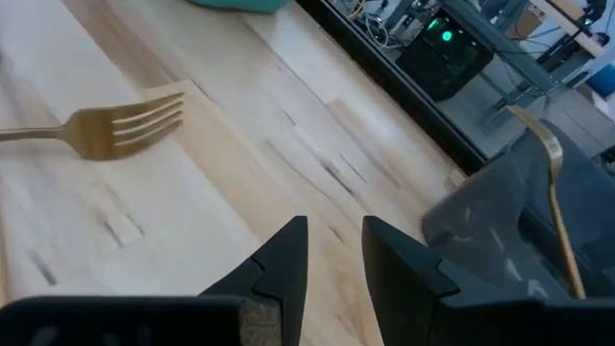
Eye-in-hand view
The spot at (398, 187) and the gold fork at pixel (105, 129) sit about 199 mm from each other.
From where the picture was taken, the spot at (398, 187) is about 260 mm away.
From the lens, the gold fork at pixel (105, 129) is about 153 mm away.
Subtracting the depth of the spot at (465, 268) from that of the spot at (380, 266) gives -133 mm.
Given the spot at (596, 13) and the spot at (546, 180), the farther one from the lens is the spot at (596, 13).
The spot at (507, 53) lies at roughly 2166 mm from the camera.
